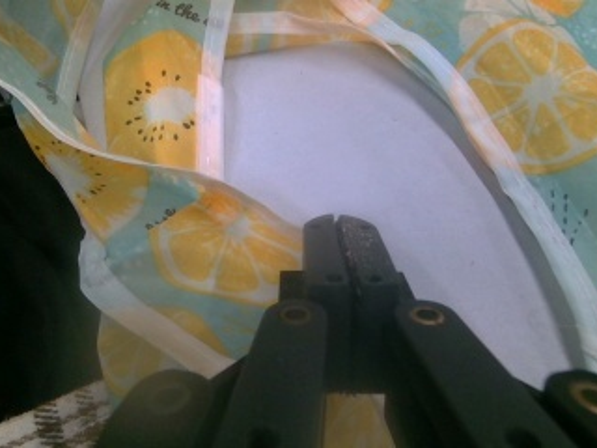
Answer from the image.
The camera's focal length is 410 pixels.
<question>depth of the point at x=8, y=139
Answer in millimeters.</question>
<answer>266</answer>
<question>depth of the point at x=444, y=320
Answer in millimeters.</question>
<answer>69</answer>
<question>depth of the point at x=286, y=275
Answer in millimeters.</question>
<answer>88</answer>
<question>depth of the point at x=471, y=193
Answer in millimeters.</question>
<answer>123</answer>
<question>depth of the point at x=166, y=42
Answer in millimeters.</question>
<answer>131</answer>
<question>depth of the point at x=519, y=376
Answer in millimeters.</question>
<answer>105</answer>
